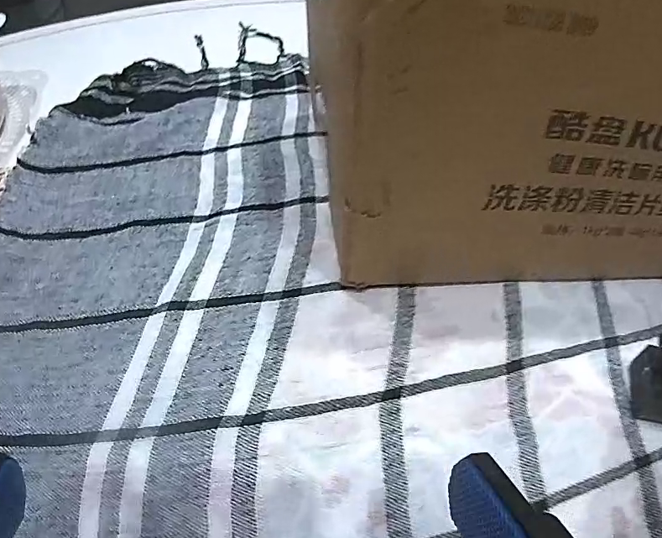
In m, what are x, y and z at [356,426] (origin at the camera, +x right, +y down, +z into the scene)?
(0.010, 0.056, 0.180)

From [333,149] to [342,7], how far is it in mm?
71

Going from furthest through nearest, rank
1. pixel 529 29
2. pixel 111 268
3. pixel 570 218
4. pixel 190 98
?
pixel 190 98
pixel 111 268
pixel 570 218
pixel 529 29

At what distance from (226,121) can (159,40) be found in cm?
17.6

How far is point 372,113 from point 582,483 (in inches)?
5.93

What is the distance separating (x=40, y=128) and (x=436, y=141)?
0.252 metres

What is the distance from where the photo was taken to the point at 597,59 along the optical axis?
140mm

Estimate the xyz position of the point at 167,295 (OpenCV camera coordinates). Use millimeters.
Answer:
(-71, 11, 215)

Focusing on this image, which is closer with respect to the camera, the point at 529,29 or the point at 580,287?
the point at 529,29

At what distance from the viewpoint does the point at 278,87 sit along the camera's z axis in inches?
13.32

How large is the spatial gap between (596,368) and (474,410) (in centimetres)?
6.4

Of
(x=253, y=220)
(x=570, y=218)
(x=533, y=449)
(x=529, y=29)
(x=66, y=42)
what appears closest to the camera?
(x=529, y=29)

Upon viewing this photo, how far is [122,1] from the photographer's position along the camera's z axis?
1.605 feet

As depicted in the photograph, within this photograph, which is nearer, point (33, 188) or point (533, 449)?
point (533, 449)

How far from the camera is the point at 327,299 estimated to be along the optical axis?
218 mm

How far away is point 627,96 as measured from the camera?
0.151m

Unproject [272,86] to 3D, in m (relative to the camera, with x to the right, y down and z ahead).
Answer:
(-0.037, -0.127, 0.341)

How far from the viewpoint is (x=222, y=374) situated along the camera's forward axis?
192 millimetres

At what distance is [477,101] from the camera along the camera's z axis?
152mm

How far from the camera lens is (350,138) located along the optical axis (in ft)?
0.542

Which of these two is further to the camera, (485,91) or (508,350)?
(508,350)

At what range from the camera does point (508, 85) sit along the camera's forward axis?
0.148m

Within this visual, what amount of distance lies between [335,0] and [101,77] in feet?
0.834
